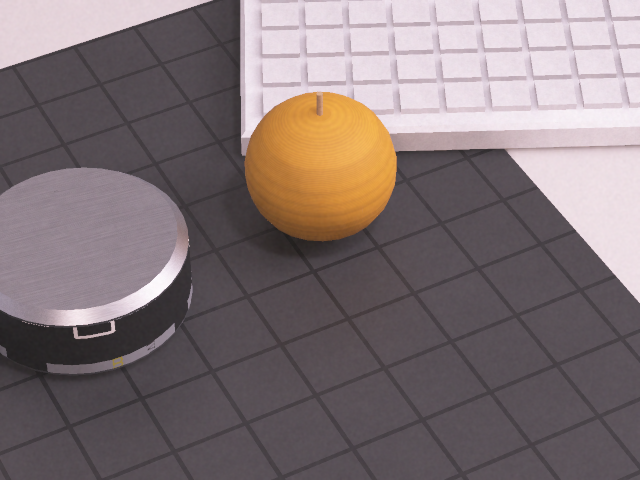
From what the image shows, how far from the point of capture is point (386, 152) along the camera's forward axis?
2.676 ft

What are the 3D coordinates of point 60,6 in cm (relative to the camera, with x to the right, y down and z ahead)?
(-11.7, -10.5, 95.0)

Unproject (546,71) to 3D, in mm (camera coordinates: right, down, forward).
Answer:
(96, -71, 887)

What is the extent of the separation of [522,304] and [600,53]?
0.455 feet

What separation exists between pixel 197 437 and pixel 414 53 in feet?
0.717

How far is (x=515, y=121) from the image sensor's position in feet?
2.851

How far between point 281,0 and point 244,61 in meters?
0.042

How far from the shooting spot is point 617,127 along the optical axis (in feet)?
2.851

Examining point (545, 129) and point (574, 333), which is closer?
point (574, 333)

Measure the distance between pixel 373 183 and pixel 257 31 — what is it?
0.437ft

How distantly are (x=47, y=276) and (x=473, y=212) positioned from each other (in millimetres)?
180

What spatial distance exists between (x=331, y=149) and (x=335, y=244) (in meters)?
0.051

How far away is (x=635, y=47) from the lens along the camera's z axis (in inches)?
35.46

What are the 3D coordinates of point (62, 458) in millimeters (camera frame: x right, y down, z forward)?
(-93, 79, 761)

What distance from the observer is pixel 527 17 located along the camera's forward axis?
2.996 ft

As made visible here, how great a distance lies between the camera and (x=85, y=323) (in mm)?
766

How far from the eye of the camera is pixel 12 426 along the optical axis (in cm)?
77.2

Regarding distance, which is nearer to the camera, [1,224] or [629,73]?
[1,224]

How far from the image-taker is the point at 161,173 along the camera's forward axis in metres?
0.869

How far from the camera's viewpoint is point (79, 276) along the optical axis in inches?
30.61

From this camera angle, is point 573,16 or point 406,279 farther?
point 573,16
